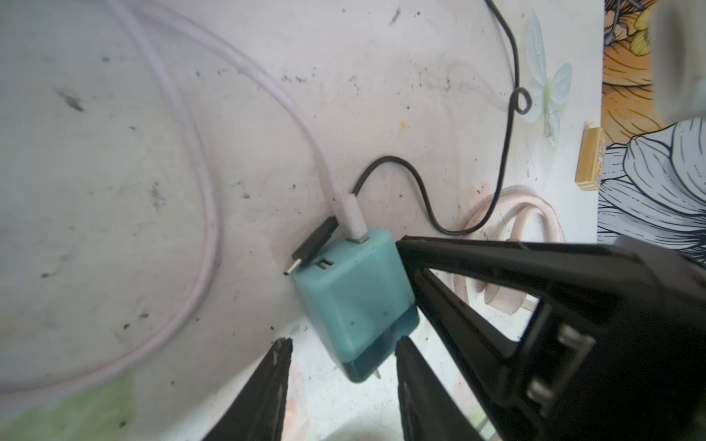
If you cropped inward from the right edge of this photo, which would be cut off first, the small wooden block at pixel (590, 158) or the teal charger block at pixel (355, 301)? The small wooden block.
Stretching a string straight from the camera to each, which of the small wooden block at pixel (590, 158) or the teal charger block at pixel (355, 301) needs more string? The small wooden block.
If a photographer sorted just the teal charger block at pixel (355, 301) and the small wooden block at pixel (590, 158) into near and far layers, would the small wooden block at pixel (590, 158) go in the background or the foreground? The background.
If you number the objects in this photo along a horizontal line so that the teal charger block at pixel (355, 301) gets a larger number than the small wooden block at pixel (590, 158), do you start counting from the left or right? Right.
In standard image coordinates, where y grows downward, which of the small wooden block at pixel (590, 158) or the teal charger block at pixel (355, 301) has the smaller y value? The small wooden block.
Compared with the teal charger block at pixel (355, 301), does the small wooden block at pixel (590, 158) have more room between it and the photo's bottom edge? Yes.
